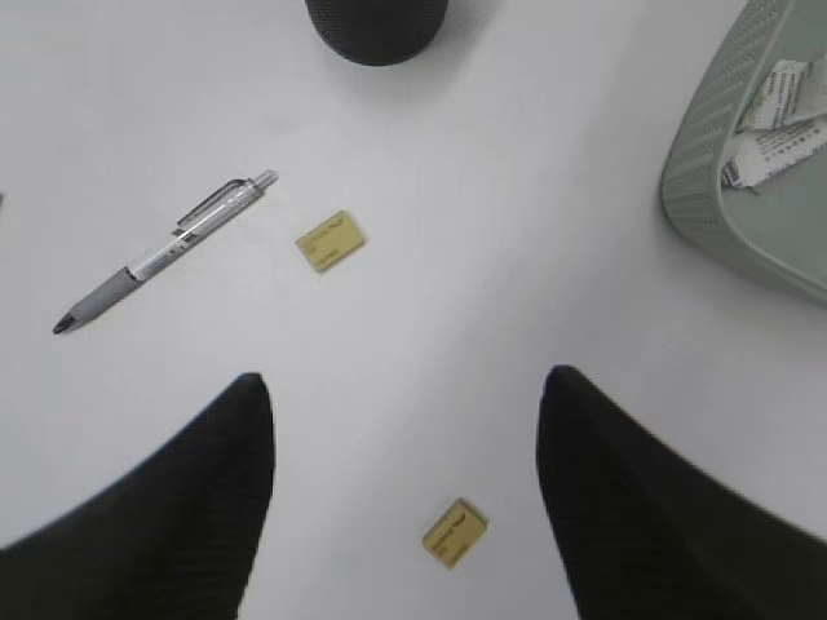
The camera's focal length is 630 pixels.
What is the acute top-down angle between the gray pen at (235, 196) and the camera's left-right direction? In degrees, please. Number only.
36
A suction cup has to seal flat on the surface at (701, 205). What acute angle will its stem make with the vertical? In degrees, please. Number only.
82
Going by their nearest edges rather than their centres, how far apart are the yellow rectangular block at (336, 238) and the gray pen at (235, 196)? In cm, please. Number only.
3.2
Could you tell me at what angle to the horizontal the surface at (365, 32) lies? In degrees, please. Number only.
84
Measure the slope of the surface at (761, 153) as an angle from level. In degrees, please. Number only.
16
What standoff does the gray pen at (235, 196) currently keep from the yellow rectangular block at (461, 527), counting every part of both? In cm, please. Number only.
20.1
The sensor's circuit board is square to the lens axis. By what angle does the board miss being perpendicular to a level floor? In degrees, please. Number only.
84
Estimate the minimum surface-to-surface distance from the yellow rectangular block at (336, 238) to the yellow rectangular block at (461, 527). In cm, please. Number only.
14.9
